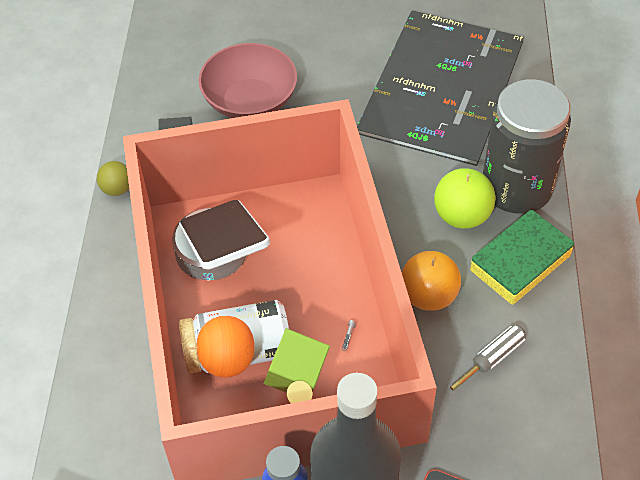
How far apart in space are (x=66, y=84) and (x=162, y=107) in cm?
95.1

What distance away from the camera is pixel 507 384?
3.681 ft

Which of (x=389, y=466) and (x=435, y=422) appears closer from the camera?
(x=389, y=466)

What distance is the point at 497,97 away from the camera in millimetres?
1354

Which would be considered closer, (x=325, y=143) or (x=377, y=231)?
(x=377, y=231)

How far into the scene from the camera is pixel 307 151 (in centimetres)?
124.6

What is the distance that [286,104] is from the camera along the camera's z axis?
4.482ft

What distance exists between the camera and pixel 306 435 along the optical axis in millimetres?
1013

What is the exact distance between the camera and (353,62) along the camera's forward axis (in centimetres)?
140.9

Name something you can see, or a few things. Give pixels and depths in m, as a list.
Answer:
- ball (113, 178): 1.249 m
- sponge (521, 256): 1.187 m

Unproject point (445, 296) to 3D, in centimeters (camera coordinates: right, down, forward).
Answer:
(13.6, 6.1, 113.8)

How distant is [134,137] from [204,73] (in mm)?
209

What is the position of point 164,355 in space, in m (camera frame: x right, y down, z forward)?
(-0.151, 0.112, 1.018)

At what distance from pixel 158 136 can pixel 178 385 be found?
0.279m

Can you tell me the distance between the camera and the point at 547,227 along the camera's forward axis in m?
1.210

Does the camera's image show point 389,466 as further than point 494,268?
No

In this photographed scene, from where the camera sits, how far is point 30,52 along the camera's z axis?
2.301m

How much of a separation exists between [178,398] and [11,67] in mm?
1382
